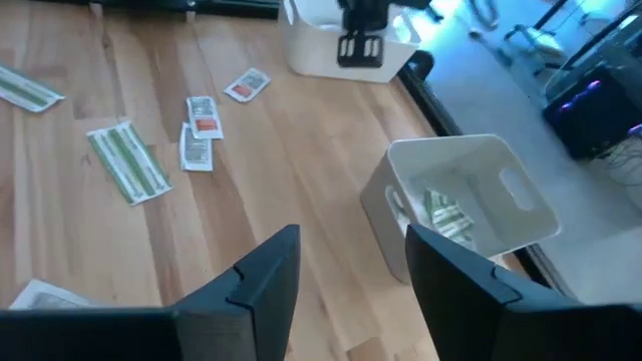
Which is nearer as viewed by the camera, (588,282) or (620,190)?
(588,282)

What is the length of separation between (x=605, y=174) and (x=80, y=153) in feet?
10.612

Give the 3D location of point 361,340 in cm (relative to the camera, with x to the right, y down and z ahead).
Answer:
(3.1, 14.9, 29.9)

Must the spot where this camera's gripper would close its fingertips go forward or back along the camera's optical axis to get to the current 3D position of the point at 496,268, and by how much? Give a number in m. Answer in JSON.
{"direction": "back", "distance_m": 0.037}

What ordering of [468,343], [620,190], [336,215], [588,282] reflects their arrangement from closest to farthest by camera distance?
[468,343] < [336,215] < [588,282] < [620,190]

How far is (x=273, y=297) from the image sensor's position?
0.236 ft

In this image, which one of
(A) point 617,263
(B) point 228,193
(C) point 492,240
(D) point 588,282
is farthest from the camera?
(A) point 617,263

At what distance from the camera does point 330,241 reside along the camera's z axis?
34.3 centimetres

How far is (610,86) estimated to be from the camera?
2.244 m

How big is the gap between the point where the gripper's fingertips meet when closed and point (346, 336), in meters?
0.225

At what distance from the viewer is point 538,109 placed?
265.4 centimetres

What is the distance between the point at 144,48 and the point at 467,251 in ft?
1.446

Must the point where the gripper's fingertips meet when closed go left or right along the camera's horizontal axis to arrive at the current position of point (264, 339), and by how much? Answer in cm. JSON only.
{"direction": "left", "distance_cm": 2.4}

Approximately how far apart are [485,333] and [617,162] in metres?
3.301

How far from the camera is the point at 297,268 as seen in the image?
3.86 inches

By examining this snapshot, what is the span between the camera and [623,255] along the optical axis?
6.663 feet

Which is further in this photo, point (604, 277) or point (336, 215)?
point (604, 277)

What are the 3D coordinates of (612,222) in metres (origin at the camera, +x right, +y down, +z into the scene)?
(1.936, 0.288, 2.182)

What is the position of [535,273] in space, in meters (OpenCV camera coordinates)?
(0.263, 0.119, 0.407)

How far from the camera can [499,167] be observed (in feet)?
1.370

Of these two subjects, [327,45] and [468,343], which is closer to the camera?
[468,343]

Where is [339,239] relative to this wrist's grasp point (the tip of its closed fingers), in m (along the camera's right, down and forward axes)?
(0.002, 0.045, 0.238)

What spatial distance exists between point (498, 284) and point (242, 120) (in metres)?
0.361

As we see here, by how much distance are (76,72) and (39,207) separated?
0.525 ft

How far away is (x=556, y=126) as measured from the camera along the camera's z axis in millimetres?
2586

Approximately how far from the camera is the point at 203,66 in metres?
0.409

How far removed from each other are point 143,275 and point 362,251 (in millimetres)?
207
